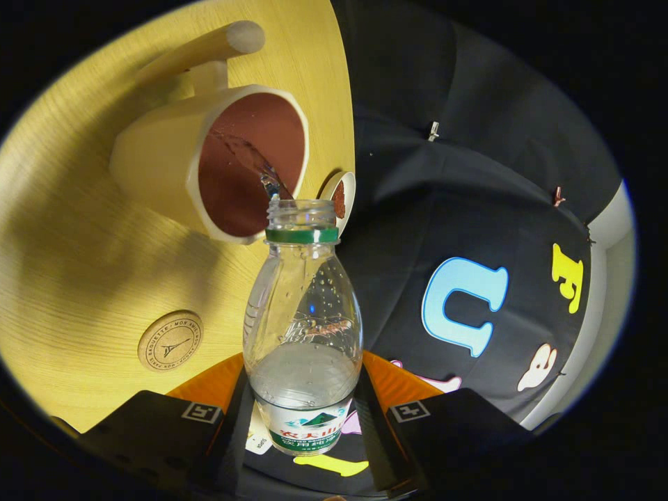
Q1. I'm wondering how far the round wooden coaster near (170, 340) is from pixel (419, 319).
(1) 144 mm (2) 612 mm (3) 70 mm (4) 297 mm
A1. 2

Q2. Tell me if pixel (114, 248) is nearer to the camera than 70 mm.
(1) Yes (2) No
A2. 2

Q3. At what distance from the camera does the round wooden coaster near (170, 340) appear?
(1) 186 mm (2) 288 mm (3) 77 mm (4) 120 mm
A3. 1

Q4. What is the distance between the camera and pixel (372, 125)?
(1) 840 mm (2) 3333 mm (3) 1674 mm (4) 422 mm
A4. 1

Q5. Give me the range from the camera to pixel (238, 415).
(1) 37 mm (2) 64 mm (3) 22 mm (4) 13 mm
A5. 2

Q6. What's the depth to pixel (419, 319)?
(1) 1083 mm (2) 604 mm
A6. 2

Q7. Guess how far pixel (279, 336) is from the lens.
(1) 90 mm (2) 181 mm
A7. 1

Q8. In this picture, how far from the camera is pixel (260, 342)?
(1) 191 mm (2) 91 mm (3) 277 mm (4) 132 mm
A8. 2

